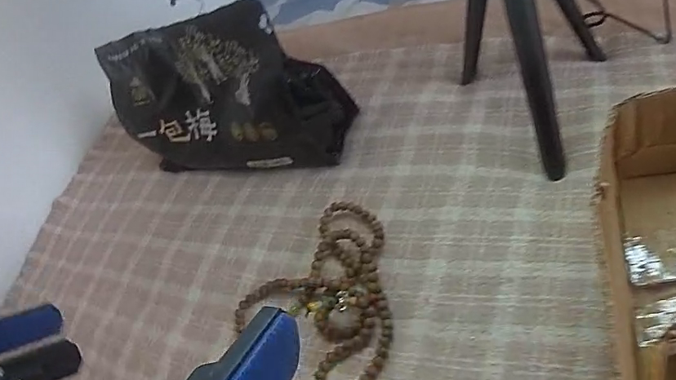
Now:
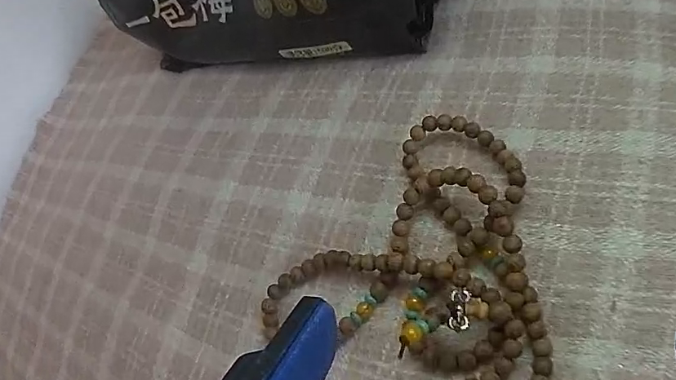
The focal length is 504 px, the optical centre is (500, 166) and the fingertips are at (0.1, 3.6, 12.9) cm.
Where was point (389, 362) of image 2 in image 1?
[306, 337]
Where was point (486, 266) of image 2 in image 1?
[361, 283]
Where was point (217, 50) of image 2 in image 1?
[204, 159]
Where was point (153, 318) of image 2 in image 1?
[160, 330]
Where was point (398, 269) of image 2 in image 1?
[314, 286]
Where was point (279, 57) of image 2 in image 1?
[247, 166]
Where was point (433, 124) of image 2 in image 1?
[336, 207]
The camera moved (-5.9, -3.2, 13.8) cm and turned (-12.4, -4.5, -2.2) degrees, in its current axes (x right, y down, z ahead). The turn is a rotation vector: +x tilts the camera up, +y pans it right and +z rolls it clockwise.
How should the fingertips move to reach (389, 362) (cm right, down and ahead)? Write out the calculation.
In image 1: (306, 337)
Lens distortion: too large to triangulate
Depth by eye ≈ 16.6 cm
Right of the camera ≈ -4.0 cm
Down from the camera ≈ 7.0 cm
Offset = (right, down, depth) - fingertips = (-4.0, 7.0, 16.6) - (0.1, 3.6, 12.9) = (-4.1, 3.4, 3.7) cm
Between the fingers? no
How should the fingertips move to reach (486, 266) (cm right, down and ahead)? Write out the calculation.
In image 1: (361, 283)
Lens distortion: too large to triangulate
Depth by eye ≈ 17.3 cm
Right of the camera = (x - centre x) × depth / focal length = (486 - 500) × 17.3 / 504 = -0.5 cm
Down from the camera = (y - centre y) × depth / focal length = (266 - 166) × 17.3 / 504 = 3.4 cm
Offset = (right, down, depth) - fingertips = (-0.5, 3.4, 17.3) - (0.1, 3.6, 12.9) = (-0.6, -0.2, 4.4) cm
Between the fingers? no
